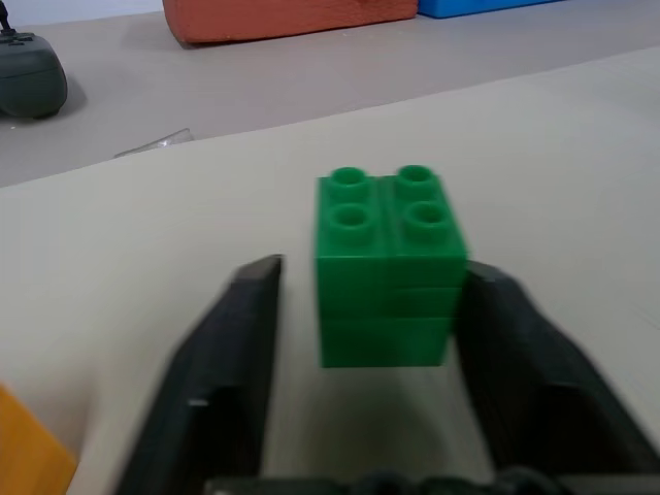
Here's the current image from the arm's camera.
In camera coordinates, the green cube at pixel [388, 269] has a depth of 0.079 m.
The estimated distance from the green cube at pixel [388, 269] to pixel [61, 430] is 0.080 m.
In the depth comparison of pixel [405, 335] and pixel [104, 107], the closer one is pixel [405, 335].
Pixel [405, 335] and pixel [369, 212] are 0.028 m apart.
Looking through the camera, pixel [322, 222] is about 0.087 m away.
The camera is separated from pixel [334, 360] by 0.095 m.
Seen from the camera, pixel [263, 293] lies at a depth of 0.083 m.
